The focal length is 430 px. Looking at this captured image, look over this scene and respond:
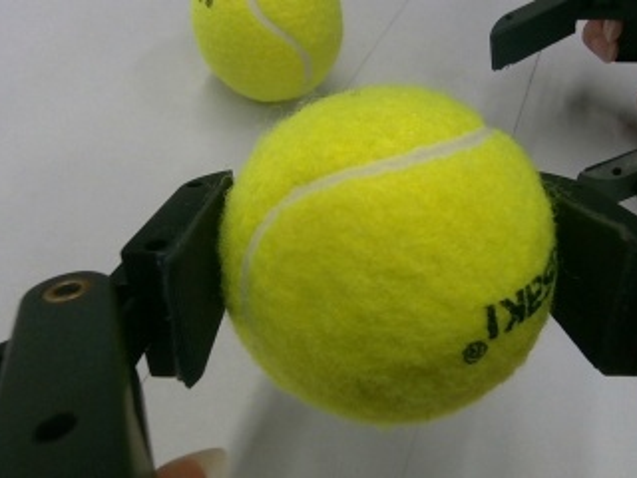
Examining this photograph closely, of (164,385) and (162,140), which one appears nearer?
(164,385)

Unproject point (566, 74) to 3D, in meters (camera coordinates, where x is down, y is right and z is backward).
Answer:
(-0.108, 0.163, -0.270)

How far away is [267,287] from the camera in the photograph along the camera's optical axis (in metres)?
0.076

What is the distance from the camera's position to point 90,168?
0.186 meters

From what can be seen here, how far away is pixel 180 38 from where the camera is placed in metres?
0.234

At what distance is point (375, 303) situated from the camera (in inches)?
2.68

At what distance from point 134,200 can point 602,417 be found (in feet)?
0.674

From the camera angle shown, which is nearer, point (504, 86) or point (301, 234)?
point (301, 234)

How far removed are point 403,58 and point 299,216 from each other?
21.6cm

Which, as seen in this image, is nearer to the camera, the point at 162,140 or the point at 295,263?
the point at 295,263

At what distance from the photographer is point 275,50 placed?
0.172 meters

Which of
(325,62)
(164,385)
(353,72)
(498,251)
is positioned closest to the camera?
(498,251)

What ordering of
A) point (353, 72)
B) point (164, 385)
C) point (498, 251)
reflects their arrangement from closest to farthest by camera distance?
point (498, 251) < point (164, 385) < point (353, 72)

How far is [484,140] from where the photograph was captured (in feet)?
0.245

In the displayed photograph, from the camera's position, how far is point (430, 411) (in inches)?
3.00

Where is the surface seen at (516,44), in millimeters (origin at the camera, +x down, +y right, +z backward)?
(-93, 95, -198)

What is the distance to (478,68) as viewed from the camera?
259 mm

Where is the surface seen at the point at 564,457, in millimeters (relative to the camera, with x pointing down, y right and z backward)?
(80, 90, -150)

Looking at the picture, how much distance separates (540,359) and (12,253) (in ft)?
0.672

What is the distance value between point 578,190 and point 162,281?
8.8cm

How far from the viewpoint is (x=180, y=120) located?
0.205 m

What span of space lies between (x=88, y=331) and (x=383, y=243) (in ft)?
0.149

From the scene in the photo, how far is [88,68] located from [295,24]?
11.1cm
